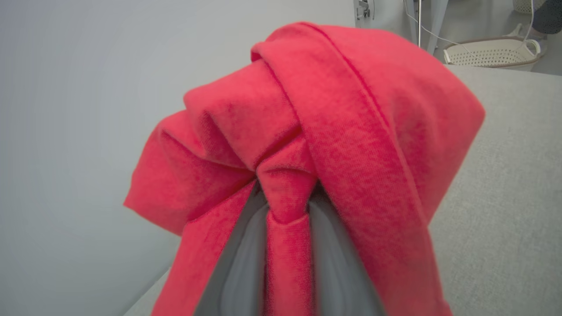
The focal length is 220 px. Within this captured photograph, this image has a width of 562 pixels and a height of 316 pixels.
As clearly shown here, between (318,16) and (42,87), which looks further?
(318,16)

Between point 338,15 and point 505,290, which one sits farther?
point 338,15

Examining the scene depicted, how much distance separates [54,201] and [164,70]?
0.303 metres

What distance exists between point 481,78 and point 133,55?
67.0 centimetres

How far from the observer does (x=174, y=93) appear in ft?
1.340

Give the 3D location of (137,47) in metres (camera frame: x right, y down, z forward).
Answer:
(-0.233, -0.169, 0.343)

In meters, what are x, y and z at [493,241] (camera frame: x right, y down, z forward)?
(0.226, 0.097, 0.214)

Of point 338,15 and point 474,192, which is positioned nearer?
point 474,192

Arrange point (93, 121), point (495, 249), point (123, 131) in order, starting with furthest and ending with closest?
point (123, 131) > point (93, 121) > point (495, 249)

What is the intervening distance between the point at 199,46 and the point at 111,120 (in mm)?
206

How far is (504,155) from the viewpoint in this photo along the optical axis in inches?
11.14

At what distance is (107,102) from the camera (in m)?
0.350

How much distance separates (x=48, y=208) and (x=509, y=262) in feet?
2.152

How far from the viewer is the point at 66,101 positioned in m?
0.316

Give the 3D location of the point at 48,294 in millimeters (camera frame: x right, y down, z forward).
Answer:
(-435, 273, 370)

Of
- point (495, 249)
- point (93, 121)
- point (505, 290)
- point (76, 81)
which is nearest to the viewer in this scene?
point (505, 290)

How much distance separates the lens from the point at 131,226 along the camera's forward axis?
456 mm

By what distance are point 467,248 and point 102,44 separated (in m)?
0.545

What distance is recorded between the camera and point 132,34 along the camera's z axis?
1.089 feet

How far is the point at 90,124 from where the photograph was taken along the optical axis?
0.348 metres

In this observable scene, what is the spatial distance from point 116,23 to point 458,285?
21.37 inches

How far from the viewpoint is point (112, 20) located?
1.018 feet

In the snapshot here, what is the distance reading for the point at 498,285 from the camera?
187mm
